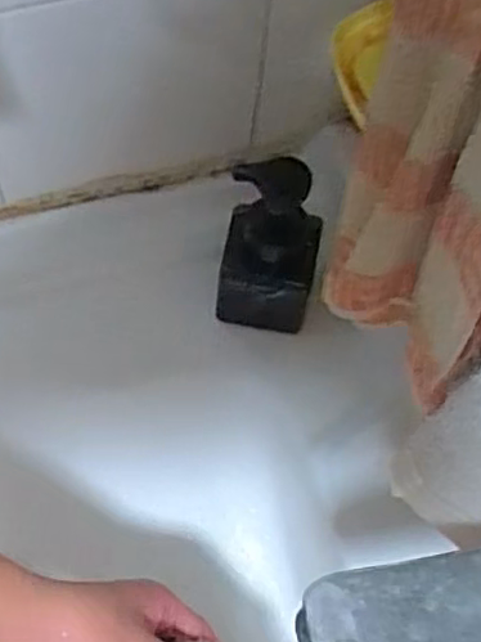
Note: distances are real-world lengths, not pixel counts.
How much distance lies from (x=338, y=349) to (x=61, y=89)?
0.268 meters

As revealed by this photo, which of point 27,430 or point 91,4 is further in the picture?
point 27,430

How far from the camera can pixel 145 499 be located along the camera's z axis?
1.968 feet

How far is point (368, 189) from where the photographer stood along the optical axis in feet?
1.373

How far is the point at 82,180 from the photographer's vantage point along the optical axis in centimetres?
61.2

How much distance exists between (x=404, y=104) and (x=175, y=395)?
0.981ft

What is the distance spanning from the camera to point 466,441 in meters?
0.328

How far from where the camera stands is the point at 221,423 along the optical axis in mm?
597

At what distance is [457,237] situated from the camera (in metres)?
0.359

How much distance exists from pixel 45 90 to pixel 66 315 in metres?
0.164

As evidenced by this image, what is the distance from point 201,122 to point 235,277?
0.119 m

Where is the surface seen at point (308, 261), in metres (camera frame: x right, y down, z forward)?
(0.046, -0.039, 0.569)

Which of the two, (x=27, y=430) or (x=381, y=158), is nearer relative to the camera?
(x=381, y=158)

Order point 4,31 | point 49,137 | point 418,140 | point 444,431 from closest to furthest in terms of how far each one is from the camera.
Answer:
point 444,431 → point 418,140 → point 4,31 → point 49,137

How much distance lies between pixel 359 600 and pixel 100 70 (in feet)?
1.302

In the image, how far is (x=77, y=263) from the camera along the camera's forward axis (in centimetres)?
61.8

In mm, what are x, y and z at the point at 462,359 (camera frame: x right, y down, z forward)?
(101, 20, 368)

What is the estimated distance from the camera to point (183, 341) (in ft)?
2.025

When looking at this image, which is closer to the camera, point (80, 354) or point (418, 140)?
point (418, 140)

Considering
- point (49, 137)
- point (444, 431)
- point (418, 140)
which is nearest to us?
point (444, 431)

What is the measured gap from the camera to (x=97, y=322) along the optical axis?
0.615m

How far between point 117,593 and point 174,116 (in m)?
0.348

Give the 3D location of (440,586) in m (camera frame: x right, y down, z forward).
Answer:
(0.078, 0.104, 0.297)
